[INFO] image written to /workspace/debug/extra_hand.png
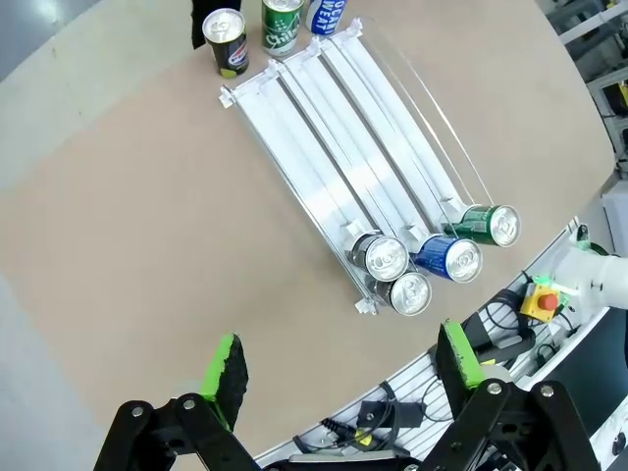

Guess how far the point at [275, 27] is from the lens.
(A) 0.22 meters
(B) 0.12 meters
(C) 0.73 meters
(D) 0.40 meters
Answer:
(D)
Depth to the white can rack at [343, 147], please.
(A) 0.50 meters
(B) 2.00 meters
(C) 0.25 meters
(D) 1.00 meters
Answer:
(A)
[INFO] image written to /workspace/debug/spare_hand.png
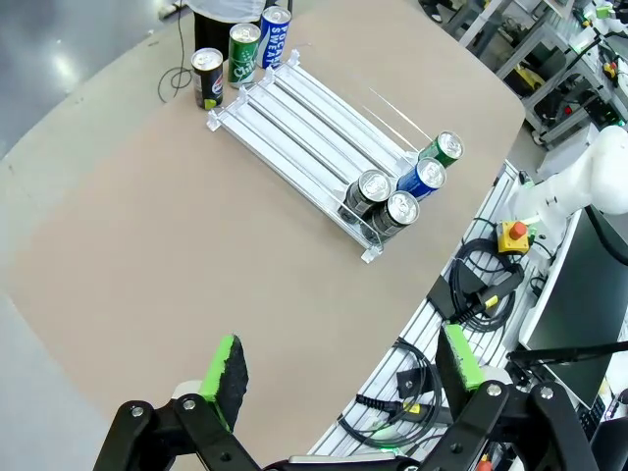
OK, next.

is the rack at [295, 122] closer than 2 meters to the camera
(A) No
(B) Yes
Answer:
(B)
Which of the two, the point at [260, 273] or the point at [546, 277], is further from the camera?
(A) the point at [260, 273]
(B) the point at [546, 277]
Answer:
(B)
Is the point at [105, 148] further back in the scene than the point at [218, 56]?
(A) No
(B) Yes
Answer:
(B)
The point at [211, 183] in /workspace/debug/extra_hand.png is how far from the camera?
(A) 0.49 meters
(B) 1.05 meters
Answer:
(A)
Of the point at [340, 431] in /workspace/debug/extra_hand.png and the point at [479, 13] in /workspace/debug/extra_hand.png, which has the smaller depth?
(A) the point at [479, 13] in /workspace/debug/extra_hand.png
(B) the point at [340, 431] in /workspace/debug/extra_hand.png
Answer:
(A)
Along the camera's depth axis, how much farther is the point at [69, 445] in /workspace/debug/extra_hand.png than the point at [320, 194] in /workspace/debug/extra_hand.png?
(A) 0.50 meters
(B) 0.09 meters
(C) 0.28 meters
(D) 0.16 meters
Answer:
(A)
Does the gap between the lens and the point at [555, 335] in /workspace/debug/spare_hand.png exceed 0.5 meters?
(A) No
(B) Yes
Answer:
(B)
